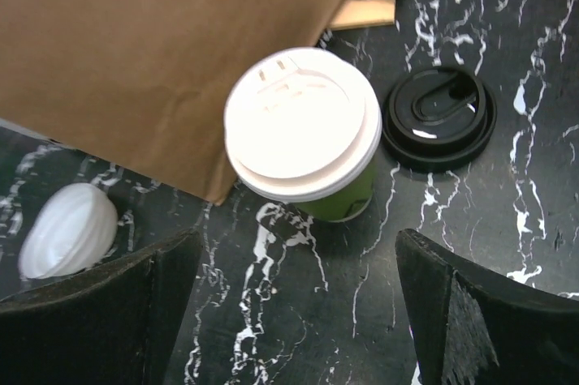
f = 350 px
To grasp the green takeout cup, the gripper must open about 0.087 m.
Relative to the camera, the green takeout cup sits at a depth of 0.185 m.
Between the loose black lid and the brown paper bag, the one closer to the camera is the brown paper bag.
